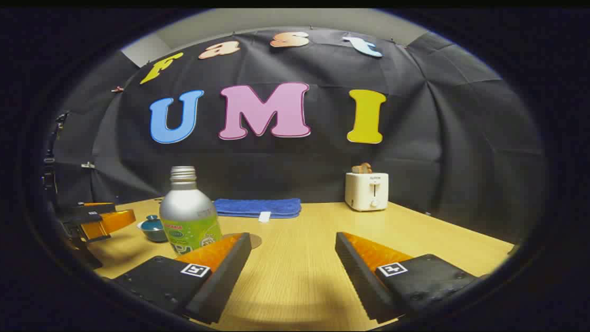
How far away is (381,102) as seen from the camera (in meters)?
0.597

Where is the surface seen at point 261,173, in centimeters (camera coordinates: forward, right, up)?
(65.9, -13.4, -3.3)

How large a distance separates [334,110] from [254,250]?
1.988 ft

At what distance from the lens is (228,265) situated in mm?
82

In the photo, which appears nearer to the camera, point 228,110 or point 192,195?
point 192,195

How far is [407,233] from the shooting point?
0.290 metres

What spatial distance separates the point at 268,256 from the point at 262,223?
0.196m

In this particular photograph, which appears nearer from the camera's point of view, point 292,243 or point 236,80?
point 292,243

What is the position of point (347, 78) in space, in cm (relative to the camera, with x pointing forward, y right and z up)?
(60.0, 22.3, 42.7)

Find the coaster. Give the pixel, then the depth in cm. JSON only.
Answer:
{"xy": [255, 240], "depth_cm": 32.7}

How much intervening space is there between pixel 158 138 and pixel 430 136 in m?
1.217

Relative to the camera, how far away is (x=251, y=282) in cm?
17.5

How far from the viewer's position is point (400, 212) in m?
0.451

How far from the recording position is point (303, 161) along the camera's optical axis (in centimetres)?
65.9

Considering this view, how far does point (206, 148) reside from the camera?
630 millimetres

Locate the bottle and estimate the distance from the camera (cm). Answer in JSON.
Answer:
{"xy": [189, 217], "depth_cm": 11.9}

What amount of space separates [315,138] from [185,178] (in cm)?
55.7

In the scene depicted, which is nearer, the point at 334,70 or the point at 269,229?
the point at 269,229

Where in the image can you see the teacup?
[153, 228]

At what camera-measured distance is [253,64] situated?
593mm
